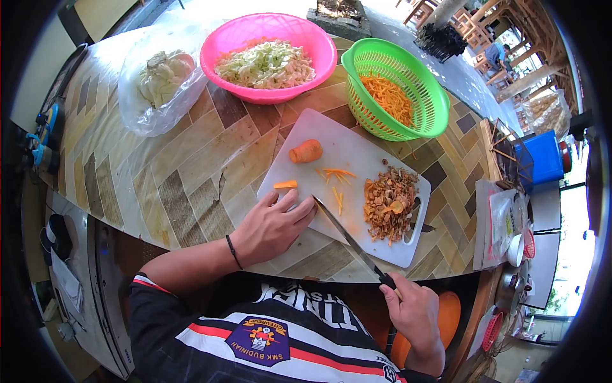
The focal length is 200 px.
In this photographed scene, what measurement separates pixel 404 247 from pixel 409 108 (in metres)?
0.306

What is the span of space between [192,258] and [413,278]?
0.425 meters

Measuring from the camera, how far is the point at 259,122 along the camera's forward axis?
34.2cm

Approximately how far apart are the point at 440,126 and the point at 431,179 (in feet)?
0.511

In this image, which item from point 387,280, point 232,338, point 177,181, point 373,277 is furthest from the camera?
point 373,277

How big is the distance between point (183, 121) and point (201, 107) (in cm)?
4.4

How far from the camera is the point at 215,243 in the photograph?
0.243 m

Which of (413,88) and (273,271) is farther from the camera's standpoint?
(413,88)

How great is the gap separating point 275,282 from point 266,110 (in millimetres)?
317

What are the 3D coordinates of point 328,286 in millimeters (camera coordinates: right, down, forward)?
(124, 498, 885)

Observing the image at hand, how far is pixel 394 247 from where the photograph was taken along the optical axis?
0.342 metres

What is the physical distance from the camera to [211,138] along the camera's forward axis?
1.033 ft

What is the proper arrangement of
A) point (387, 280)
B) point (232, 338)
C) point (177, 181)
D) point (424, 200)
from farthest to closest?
point (424, 200)
point (177, 181)
point (387, 280)
point (232, 338)

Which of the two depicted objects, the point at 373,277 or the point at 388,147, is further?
the point at 388,147

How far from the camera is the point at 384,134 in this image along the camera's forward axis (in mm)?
319

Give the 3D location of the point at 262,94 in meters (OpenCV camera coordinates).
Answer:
(-0.060, -0.131, 0.257)

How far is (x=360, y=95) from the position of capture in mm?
276

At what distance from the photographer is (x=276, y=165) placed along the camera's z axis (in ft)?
1.070

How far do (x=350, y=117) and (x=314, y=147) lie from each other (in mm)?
123

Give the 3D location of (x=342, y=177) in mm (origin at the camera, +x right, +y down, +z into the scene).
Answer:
(69, -16, 346)

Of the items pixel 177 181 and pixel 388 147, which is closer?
pixel 177 181

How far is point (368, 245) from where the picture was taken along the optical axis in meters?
0.333

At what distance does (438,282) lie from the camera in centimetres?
60.1
